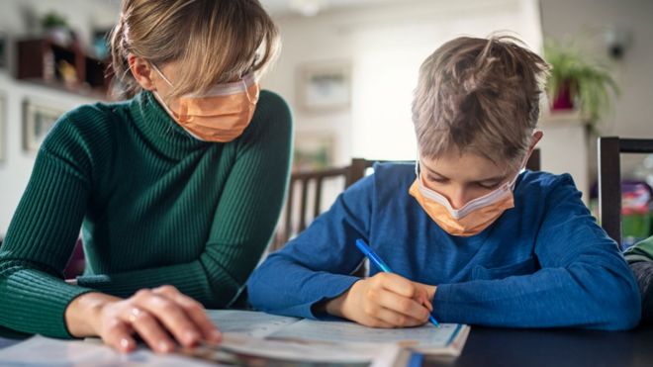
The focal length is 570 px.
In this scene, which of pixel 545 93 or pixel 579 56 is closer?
pixel 545 93

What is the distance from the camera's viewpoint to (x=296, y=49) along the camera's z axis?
5.49m

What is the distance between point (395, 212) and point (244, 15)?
1.36 ft

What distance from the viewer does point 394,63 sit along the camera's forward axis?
5129 millimetres

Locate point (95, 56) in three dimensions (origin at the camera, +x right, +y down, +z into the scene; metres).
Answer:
(-1.80, -0.99, 4.41)

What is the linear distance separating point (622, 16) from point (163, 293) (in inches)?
137

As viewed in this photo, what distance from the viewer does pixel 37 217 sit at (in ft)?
2.74

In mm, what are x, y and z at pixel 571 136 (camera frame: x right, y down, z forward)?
(1105, -214, 2551)

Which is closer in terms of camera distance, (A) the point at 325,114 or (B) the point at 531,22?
(B) the point at 531,22

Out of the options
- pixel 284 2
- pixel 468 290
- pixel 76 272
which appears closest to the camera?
pixel 468 290

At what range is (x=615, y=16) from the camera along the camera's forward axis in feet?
10.7

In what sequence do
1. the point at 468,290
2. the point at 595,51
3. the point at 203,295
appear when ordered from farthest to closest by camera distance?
1. the point at 595,51
2. the point at 203,295
3. the point at 468,290

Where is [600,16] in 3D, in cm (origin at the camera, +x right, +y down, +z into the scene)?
(158, -96, 326)

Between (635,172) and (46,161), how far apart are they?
2.73 metres

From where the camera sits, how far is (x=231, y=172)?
1.06 metres

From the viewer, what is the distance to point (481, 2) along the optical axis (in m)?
4.85

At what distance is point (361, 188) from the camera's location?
982mm

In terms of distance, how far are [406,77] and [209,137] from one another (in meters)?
4.23

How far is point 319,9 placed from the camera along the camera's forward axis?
5324 millimetres

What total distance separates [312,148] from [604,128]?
2.71 m

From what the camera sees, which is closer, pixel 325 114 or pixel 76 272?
pixel 76 272

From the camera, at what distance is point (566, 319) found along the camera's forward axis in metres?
0.71

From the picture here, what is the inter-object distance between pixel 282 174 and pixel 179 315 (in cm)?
59
